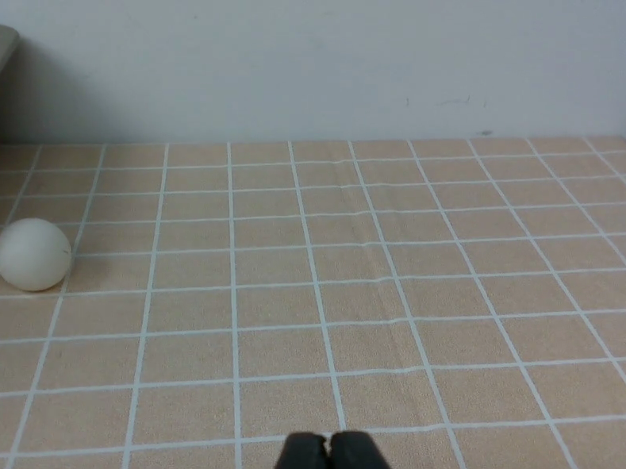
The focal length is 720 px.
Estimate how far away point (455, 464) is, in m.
0.311
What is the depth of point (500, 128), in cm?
56.9
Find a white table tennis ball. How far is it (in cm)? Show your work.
Position in the image: (32, 244)
Opposite edges: (16, 286), (48, 222)
Size in the image = sqrt((48 - 16)**2 + (286 - 222)**2) = 72 px
Real size ~ 3.9 cm
Distance from the camera = focal length * real size / size in the image = 720 * 3.9 / 72 = 39.0 cm
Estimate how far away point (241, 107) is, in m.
0.556
